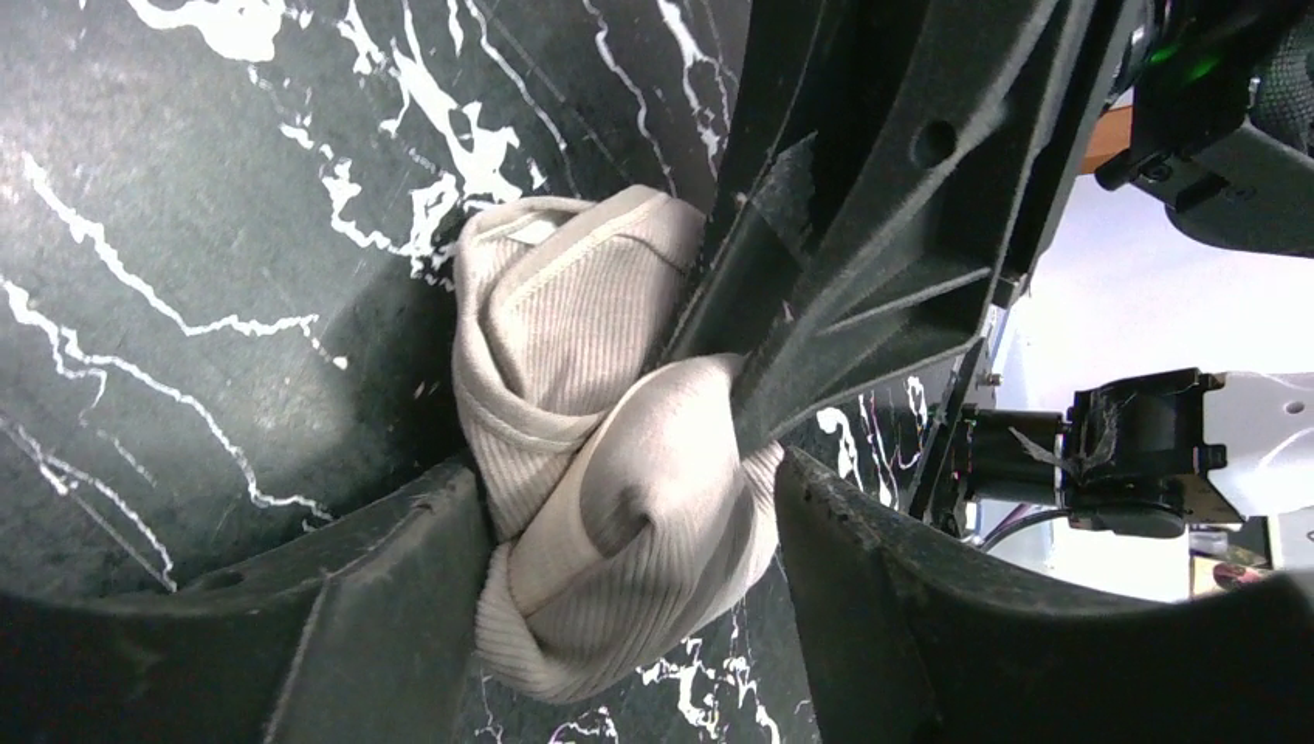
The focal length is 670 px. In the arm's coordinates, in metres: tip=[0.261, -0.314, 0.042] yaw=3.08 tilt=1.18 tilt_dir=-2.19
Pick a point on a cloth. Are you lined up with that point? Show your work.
Cloth: at (631, 510)
Spot straight below the gripper: (634, 457)
Gap right in the picture: about -0.025 m
Gap up in the picture: about -0.007 m
Picture right, in the arm's axes = (cos(yaw), sin(yaw)) = (cos(3.08), sin(3.08)) = (-0.998, 0.062)
Picture up, in the arm's axes = (-sin(yaw), cos(yaw)) = (-0.062, -0.998)
Move = gap right * picture right + gap up * picture up = -0.025 * (-0.998, 0.062) + (-0.007) * (-0.062, -0.998) = (0.025, 0.005) m
New position = tip + move = (0.261, -0.314) + (0.025, 0.005) = (0.286, -0.309) m
Length of the move = sqrt(0.025^2 + 0.005^2) = 0.025 m
Lined up (within 0.02 m)? 0.025 >= 0.02, so no
